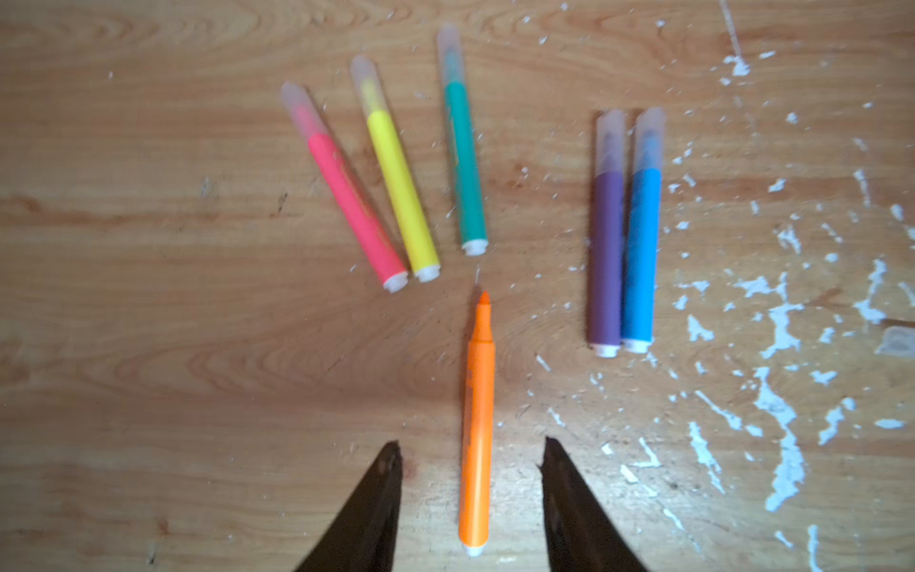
Operator: Drawing a vertical line through the orange pen @ (478, 421), how many of the blue pen @ (641, 248) and the orange pen @ (478, 421) lie strictly to its left in the picture: one or none?
1: one
2: none
Robot: 2: none
Operator: Is it wrong to say the purple pen @ (606, 248) isn't to the right of the yellow pen @ (401, 188)?
1: no
2: yes
Robot: 2: yes
Operator: Which is nearer to bumping into the top border of the picture: the purple pen @ (606, 248) or the orange pen @ (478, 421)?
1: the purple pen
2: the orange pen
Robot: 1: the purple pen
Operator: If the photo were cut along a vertical line running between the pink pen @ (354, 198) and the purple pen @ (606, 248), which piece would hold the pink pen @ (354, 198), the right or left one?
1: right
2: left
Robot: 2: left
Operator: With col = int(2 * x / width), which index would the blue pen @ (641, 248) get, column 1 or column 0?
1: column 1
2: column 0
Robot: 1: column 1
